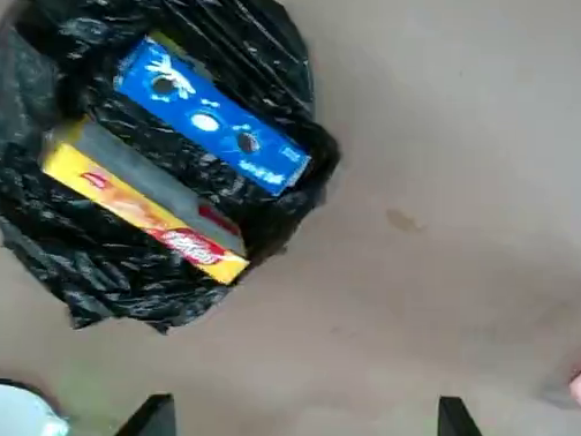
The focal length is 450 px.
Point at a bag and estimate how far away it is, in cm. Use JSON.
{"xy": [145, 148], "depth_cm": 46.2}
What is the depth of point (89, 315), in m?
0.491
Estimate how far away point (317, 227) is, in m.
0.577
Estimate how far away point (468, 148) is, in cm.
56.1
